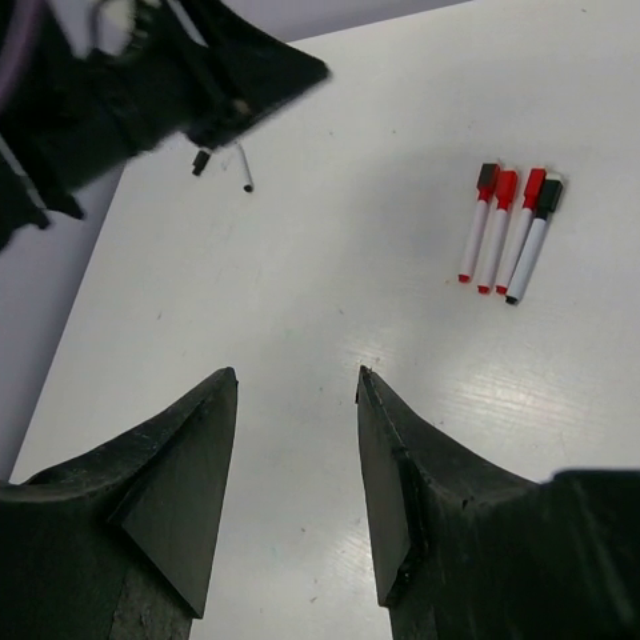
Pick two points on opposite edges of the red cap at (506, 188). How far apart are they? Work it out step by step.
Actual span ≈ 3.2 cm
Opposite edges: (503, 209), (509, 171)
Span in pixels = sqrt((509 - 503)^2 + (209 - 171)^2) = 38 px
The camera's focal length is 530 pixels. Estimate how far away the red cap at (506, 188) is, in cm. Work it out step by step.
Distance from the camera = focal length * actual span / span in pixels = 530 * 3.2 / 38 = 44.6 cm
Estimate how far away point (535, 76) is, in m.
0.462
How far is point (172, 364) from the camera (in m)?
0.633
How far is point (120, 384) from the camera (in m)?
0.682
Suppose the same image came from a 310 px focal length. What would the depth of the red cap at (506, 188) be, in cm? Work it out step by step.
Distance from the camera = focal length * actual span / span in pixels = 310 * 3.2 / 38 = 26.1 cm
